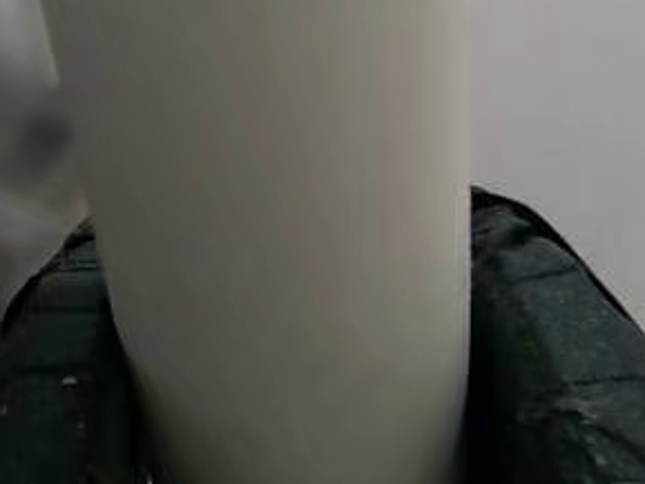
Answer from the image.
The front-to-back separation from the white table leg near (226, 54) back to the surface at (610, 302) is 21 mm.
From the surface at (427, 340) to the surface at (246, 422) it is 15 mm.
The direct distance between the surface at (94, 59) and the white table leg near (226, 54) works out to 10 mm.
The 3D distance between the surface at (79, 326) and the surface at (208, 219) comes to 17 mm.
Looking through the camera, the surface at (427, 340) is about 69 mm away.
